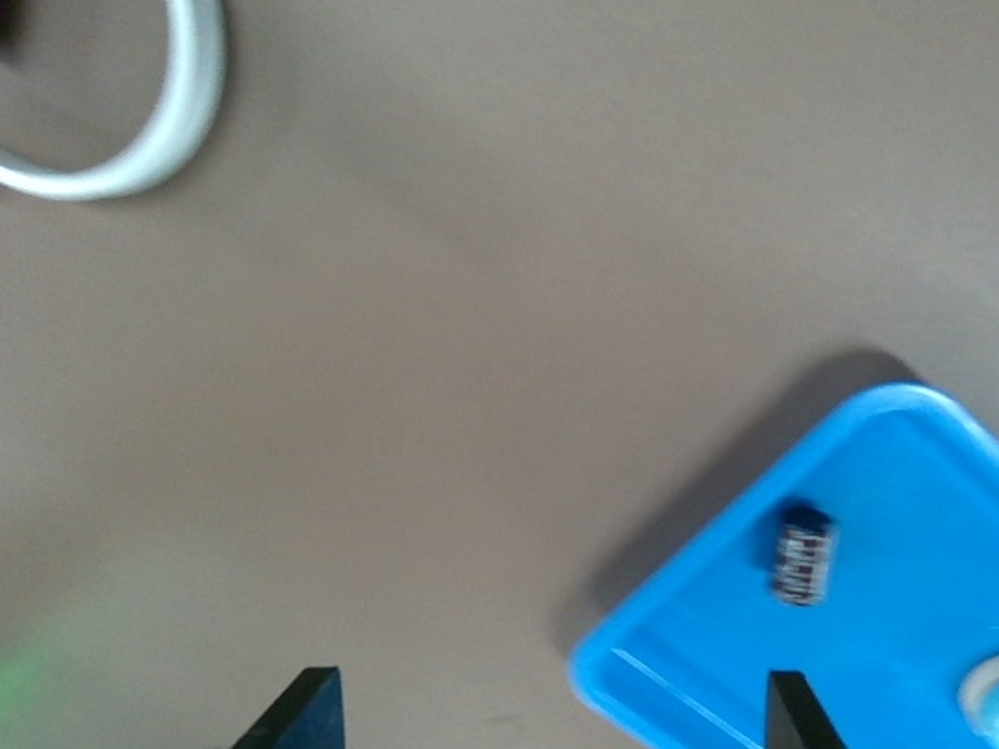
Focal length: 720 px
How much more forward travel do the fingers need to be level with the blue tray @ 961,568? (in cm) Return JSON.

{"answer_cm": 23.6}

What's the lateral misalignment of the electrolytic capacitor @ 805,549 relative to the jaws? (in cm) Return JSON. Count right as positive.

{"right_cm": 11.6}

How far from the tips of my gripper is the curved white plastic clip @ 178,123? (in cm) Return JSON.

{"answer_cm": 30.8}

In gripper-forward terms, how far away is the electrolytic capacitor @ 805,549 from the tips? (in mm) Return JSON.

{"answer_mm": 206}

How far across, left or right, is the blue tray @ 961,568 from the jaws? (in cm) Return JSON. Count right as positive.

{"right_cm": 21.3}

